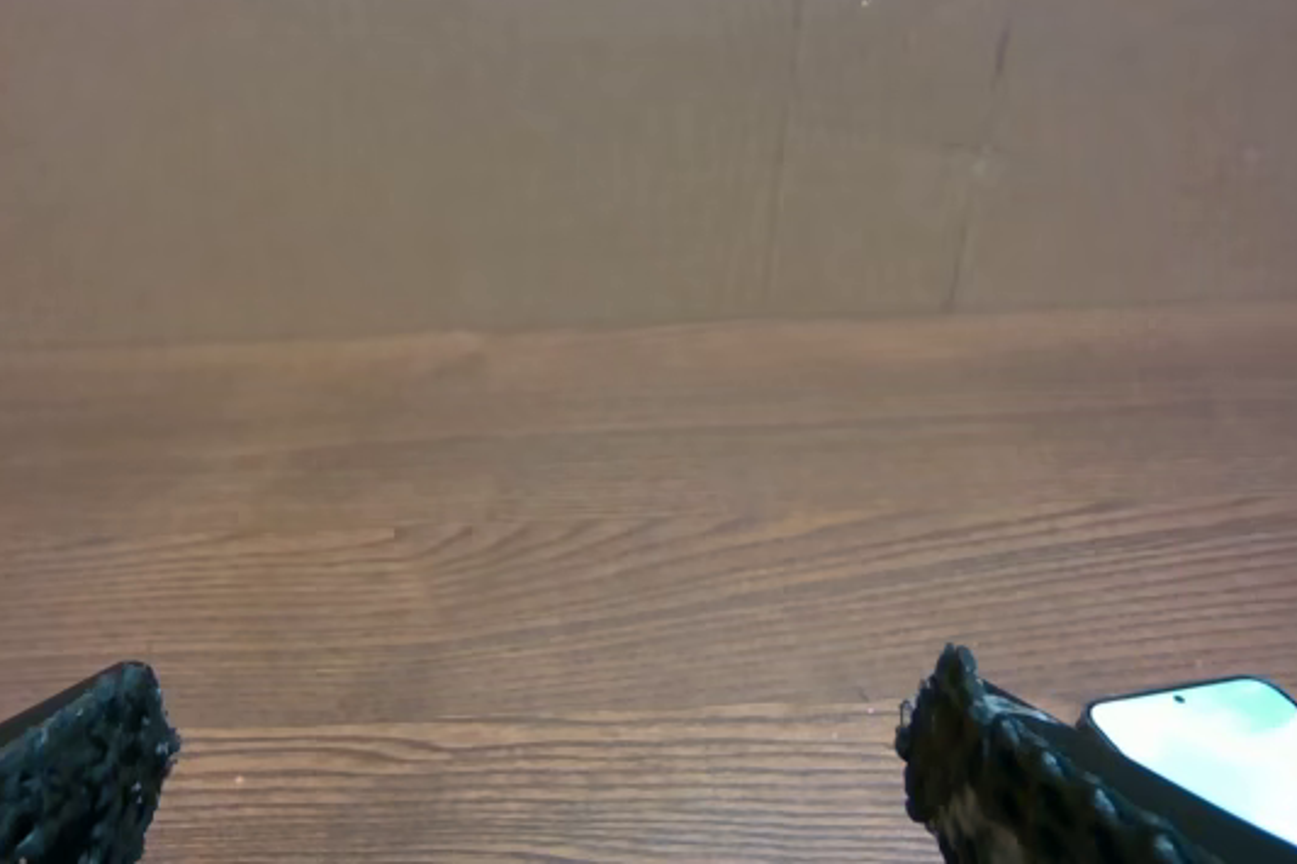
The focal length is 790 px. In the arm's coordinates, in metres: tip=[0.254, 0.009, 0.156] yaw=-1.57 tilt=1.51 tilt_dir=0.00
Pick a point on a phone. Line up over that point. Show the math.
Phone: at (1217, 733)
Spot straight below the gripper: below the picture
Error right in the picture: about 0.228 m
Error up in the picture: about 0.118 m
Picture right, in the arm's axes = (cos(yaw), sin(yaw)) = (cos(-1.57), sin(-1.57)) = (0.001, -1.000)
Picture up, in the arm's axes = (-sin(yaw), cos(yaw)) = (1.000, 0.001)
Move = error right * picture right + error up * picture up = 0.228 * (0.001, -1.000) + 0.118 * (1.000, 0.001) = (0.118, -0.228) m
Goal = tip + move = (0.254, 0.009) + (0.118, -0.228) = (0.372, -0.219) m
Distance to move = sqrt(0.118^2 + (-0.228)^2) = 0.257 m
Lined up before moving (within 0.02 m)? 0.257 >= 0.02, so no
